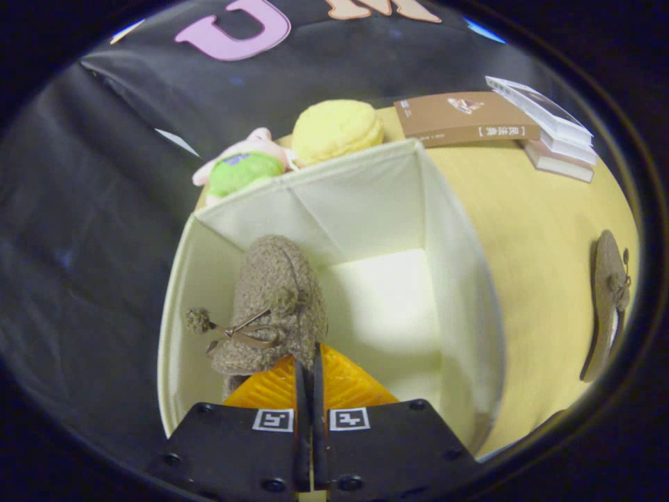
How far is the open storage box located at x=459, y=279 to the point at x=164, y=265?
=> about 71.5cm
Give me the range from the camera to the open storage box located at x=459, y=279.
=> about 12.6cm
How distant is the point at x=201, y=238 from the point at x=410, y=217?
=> about 19.1cm
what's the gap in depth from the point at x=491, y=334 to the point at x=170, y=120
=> about 44.1cm
